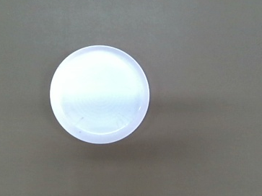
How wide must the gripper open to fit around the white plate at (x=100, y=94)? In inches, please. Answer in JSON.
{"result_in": 7.2}
